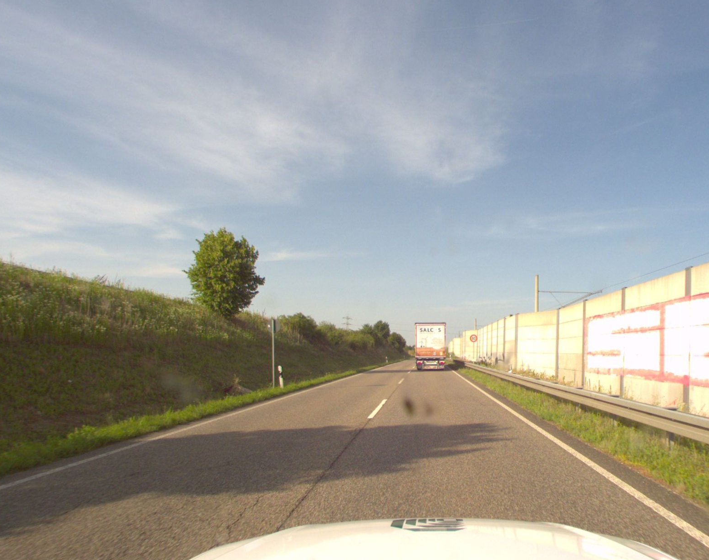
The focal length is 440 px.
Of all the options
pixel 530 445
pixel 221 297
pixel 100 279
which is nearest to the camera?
pixel 530 445

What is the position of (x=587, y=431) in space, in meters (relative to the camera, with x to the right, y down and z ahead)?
(4.16, 2.62, 7.05)

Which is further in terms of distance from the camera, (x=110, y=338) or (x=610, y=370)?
(x=610, y=370)

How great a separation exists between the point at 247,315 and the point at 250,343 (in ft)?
31.2

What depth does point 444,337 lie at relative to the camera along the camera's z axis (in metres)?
34.9

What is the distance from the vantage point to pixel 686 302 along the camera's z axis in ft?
45.4

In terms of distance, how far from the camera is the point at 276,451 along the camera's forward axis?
269 inches

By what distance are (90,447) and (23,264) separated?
47.1 ft

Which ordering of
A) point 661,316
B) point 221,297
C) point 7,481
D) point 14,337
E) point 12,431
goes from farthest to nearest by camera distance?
1. point 221,297
2. point 661,316
3. point 14,337
4. point 12,431
5. point 7,481

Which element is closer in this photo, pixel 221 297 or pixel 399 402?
pixel 399 402

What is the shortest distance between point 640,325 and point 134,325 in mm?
21072

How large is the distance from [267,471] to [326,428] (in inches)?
130

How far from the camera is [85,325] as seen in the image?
16.1 m

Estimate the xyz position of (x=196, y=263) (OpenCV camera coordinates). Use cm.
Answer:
(-1008, -82, 3154)

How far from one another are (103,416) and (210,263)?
65.5ft

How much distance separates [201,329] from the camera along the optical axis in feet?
78.9

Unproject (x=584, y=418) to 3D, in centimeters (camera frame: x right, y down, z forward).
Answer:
(482, 282, 832)

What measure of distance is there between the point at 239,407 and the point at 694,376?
578 inches

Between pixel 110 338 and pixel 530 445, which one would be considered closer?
pixel 530 445

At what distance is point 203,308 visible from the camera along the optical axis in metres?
29.6

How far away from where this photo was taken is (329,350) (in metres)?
48.4

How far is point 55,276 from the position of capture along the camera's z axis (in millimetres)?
19779

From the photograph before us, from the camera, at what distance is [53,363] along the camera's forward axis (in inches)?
501
